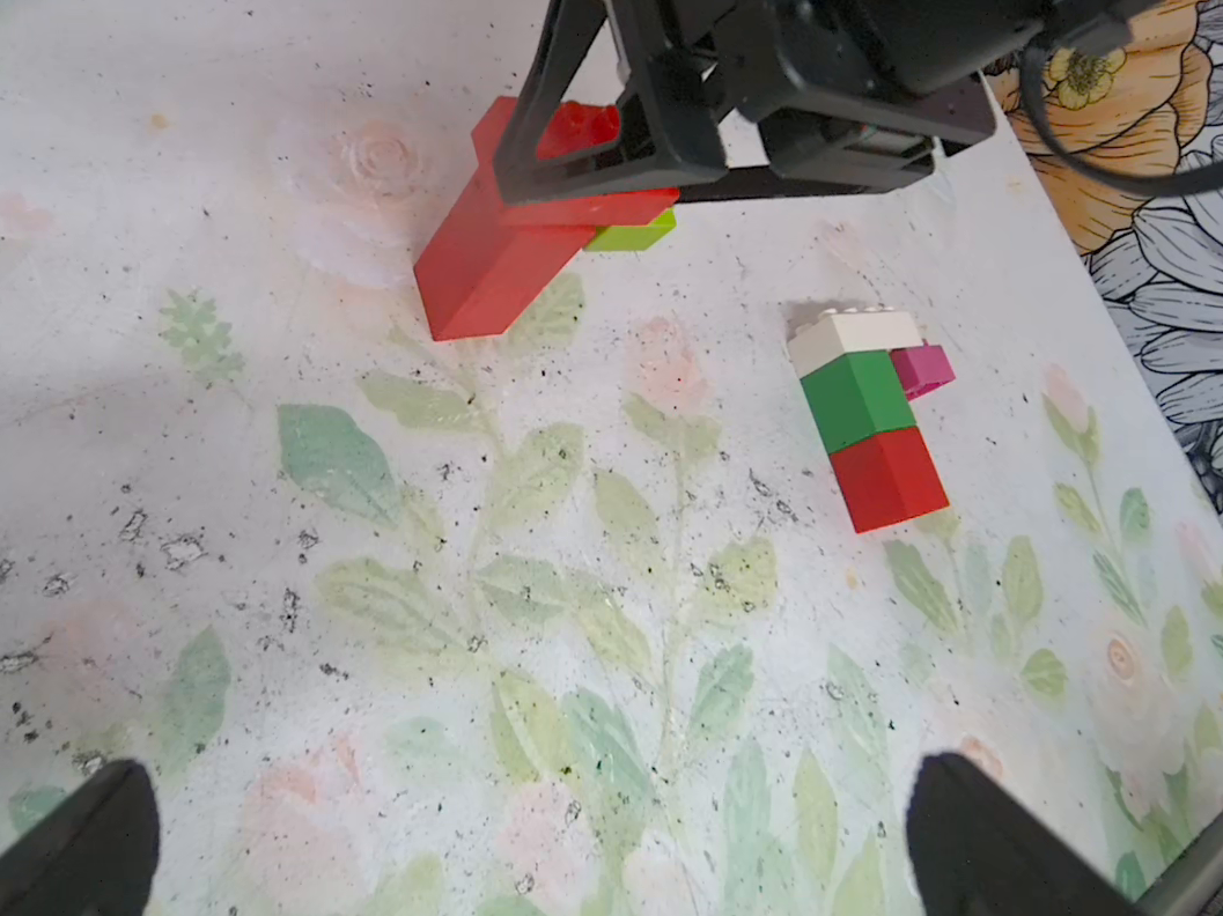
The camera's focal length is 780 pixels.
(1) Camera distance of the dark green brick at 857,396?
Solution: 37.5 centimetres
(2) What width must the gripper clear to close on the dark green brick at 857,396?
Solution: 4.3 centimetres
